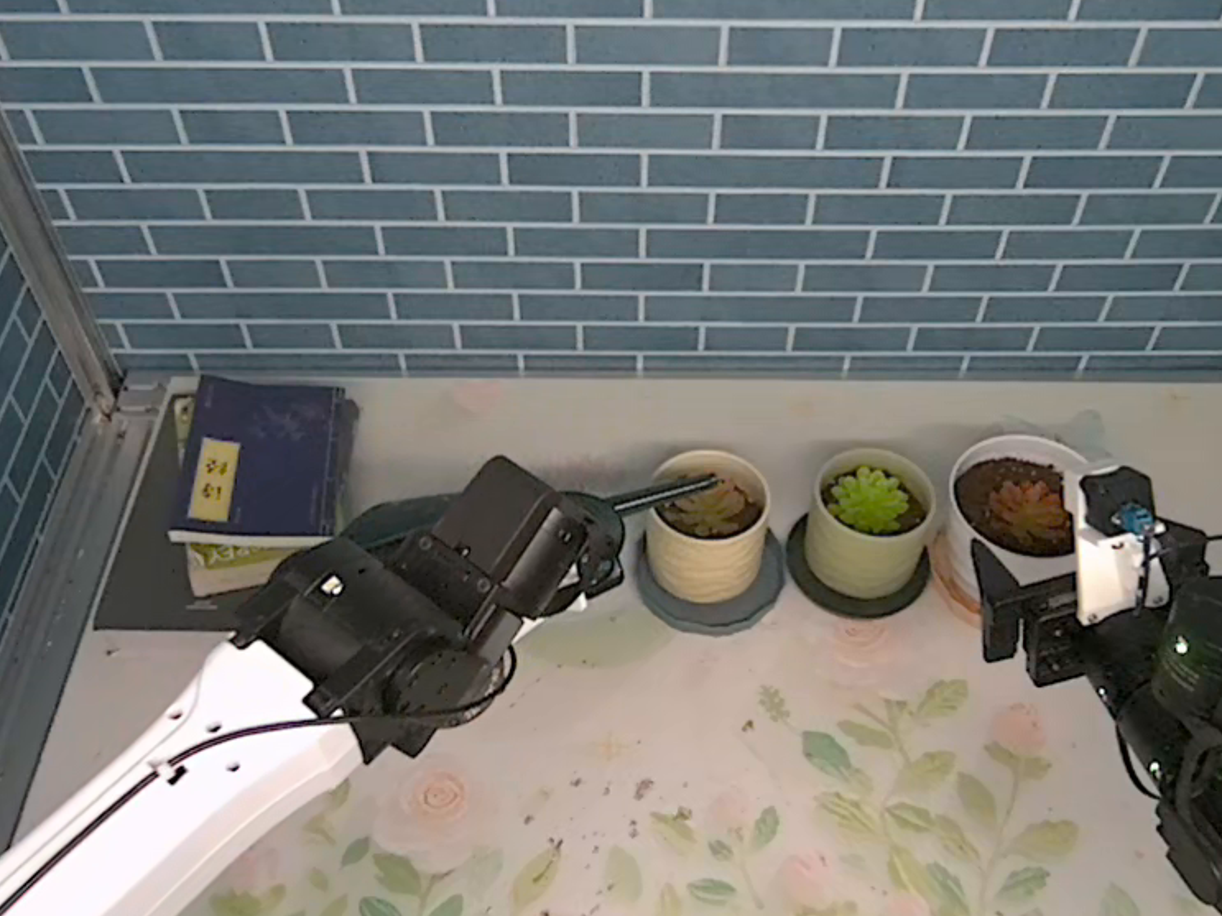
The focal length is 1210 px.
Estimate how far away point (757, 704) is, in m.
1.000
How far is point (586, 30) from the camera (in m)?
0.975
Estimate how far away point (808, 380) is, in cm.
126.5
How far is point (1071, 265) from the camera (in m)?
1.166
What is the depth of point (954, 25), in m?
0.974
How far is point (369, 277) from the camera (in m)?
1.173
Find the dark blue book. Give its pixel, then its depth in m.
(239, 425), 1.087 m
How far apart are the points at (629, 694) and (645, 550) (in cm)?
12.7
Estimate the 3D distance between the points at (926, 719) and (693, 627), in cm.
20.7
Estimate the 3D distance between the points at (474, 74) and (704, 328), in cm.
35.0
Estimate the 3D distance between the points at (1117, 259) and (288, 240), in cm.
79.0
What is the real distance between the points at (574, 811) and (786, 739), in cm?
18.2
